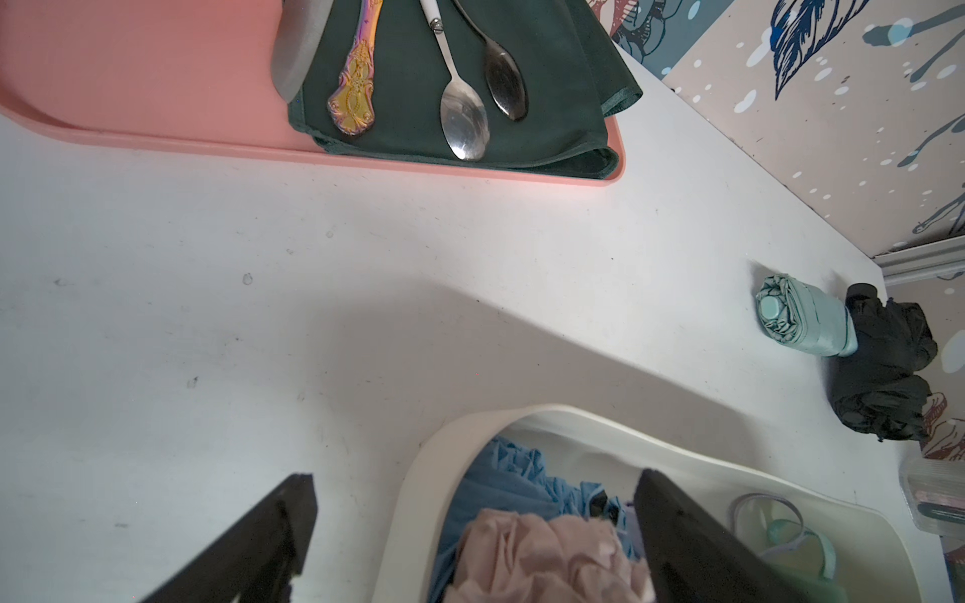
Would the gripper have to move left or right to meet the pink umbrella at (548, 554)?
right
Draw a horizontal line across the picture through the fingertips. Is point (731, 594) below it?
yes
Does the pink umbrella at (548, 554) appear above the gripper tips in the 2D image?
no
